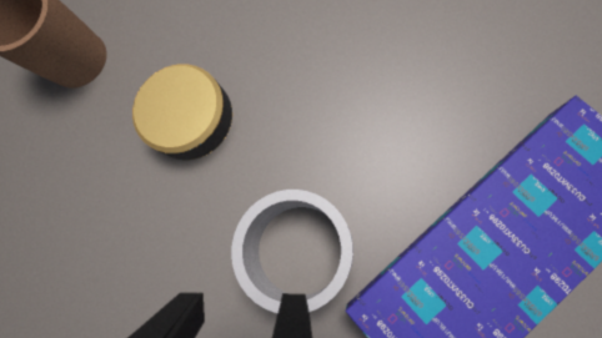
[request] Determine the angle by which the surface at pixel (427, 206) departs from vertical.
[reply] 90°
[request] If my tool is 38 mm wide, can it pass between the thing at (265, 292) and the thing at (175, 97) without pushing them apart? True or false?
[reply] true
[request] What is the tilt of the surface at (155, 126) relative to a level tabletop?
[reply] 0°
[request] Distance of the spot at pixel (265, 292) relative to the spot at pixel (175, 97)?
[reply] 187 mm
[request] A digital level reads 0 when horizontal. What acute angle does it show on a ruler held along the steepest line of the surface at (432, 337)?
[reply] 0°
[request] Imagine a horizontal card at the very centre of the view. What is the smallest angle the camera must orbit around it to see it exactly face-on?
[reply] 16°
